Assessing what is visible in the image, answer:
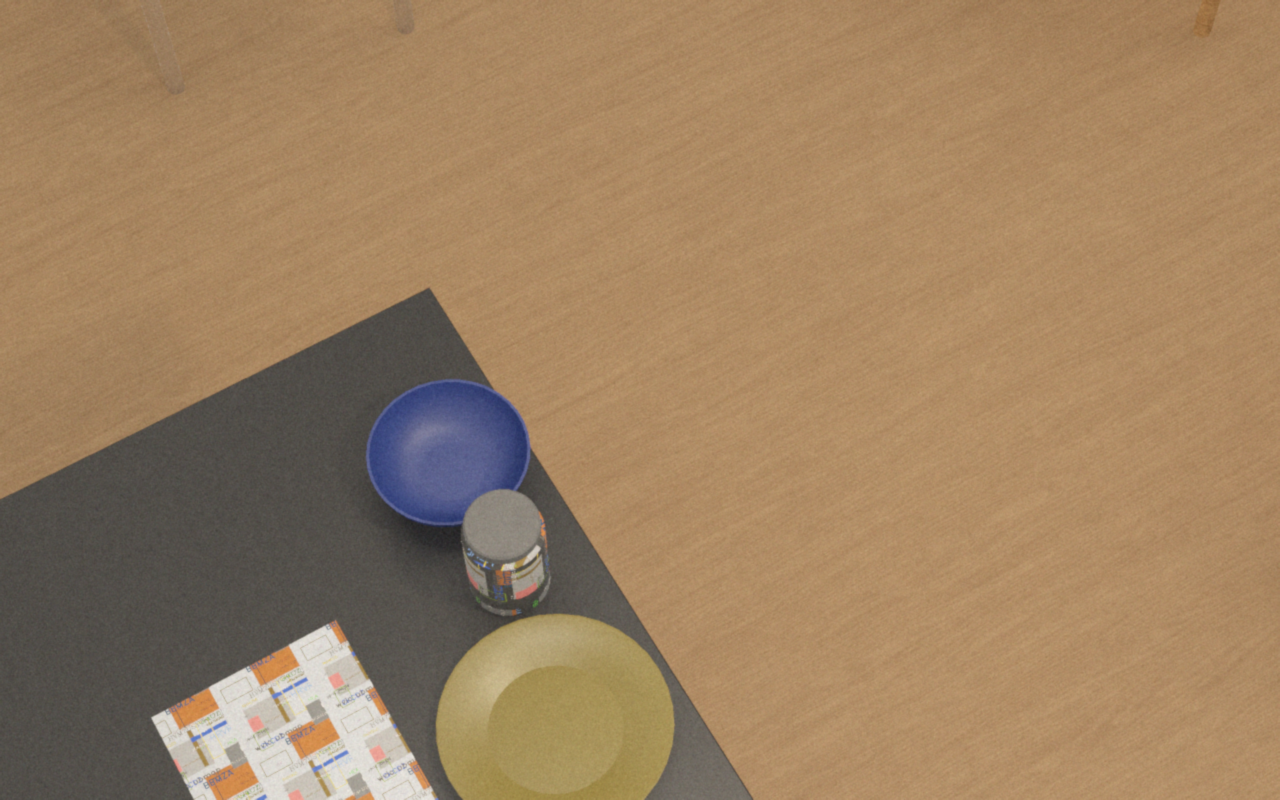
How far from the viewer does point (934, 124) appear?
3.81 meters

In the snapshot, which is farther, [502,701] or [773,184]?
[773,184]

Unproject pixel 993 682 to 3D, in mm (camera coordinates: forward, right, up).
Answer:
(3355, 491, -392)

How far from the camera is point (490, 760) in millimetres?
2427

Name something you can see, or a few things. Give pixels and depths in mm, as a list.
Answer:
- jar [505,552]: 2391 mm
- bowl [446,450]: 2597 mm

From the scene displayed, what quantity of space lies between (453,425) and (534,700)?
0.33 metres

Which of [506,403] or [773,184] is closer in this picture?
[506,403]

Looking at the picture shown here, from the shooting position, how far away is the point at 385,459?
2572mm

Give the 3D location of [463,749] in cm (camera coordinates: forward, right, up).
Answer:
(242.6, -17.7, -35.1)

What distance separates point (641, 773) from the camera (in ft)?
7.91

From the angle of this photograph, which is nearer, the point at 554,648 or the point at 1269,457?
the point at 554,648

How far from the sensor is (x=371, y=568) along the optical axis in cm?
253.6

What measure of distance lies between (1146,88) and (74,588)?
6.659 ft

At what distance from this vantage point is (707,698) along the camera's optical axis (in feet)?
10.99

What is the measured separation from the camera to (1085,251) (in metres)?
3.69

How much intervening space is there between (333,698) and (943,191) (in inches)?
63.96

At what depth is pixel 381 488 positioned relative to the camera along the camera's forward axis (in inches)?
99.97

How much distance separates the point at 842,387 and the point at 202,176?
3.464 ft
